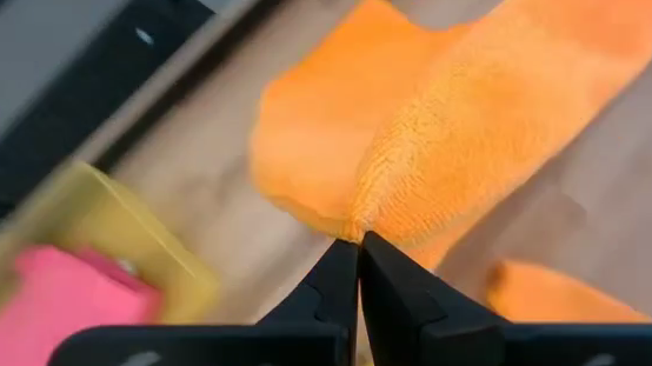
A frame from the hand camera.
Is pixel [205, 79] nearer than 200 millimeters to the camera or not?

No.

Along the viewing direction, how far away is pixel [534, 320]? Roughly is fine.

353 millimeters.

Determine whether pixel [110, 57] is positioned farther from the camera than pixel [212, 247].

Yes.

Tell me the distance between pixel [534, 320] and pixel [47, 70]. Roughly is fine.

1703 millimeters.

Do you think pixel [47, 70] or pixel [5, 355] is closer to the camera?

Pixel [5, 355].

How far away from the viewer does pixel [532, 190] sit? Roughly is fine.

399 millimeters.

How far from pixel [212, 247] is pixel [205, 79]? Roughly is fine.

193 millimeters.

